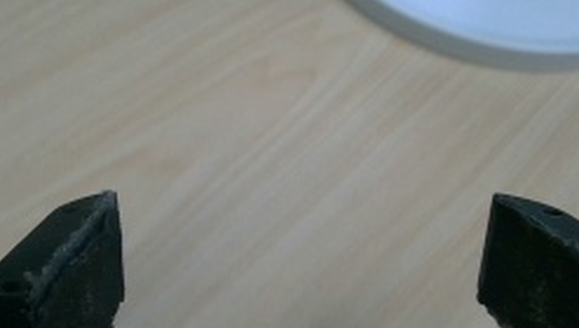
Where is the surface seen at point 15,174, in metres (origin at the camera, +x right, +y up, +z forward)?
(-0.111, -0.004, 0.198)

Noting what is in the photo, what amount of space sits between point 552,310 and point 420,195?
131mm

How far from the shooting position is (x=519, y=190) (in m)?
0.216

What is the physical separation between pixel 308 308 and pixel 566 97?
167 millimetres

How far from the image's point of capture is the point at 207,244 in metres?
0.188

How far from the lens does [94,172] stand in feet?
0.663

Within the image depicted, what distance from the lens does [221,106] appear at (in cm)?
22.8

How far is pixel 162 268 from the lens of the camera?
0.591 ft

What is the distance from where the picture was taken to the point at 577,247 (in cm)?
7.6

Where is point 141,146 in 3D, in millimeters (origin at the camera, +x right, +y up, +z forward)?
(-62, 7, 211)

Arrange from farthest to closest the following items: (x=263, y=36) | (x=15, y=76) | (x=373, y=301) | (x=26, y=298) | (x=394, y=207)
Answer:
(x=263, y=36) > (x=15, y=76) > (x=394, y=207) > (x=373, y=301) > (x=26, y=298)

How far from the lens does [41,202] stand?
19.1cm

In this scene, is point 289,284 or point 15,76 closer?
point 289,284

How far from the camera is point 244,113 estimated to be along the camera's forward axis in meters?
0.227

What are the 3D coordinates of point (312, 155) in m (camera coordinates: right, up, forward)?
(0.010, 0.003, 0.216)

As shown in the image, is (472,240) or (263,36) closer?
(472,240)

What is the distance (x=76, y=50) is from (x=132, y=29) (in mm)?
30

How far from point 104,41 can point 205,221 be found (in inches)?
4.53

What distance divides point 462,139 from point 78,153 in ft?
0.544

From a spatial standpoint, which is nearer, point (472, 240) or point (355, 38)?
point (472, 240)

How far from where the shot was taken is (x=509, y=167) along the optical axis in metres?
0.223

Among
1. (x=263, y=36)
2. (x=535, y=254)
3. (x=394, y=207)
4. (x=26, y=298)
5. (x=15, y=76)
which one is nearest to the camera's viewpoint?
(x=26, y=298)

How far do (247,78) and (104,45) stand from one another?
7.3cm
